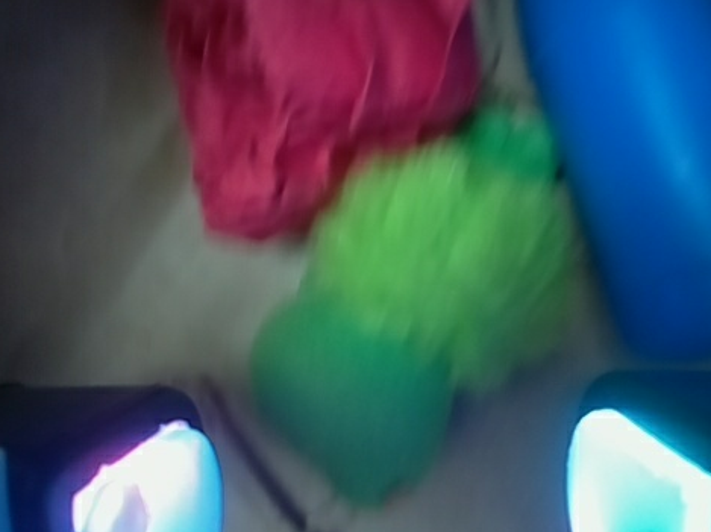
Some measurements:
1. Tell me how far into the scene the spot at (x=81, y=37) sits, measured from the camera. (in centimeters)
9.0 cm
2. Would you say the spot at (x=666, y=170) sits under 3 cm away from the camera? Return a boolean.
False
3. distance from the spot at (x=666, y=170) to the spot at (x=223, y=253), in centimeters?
8.6 cm
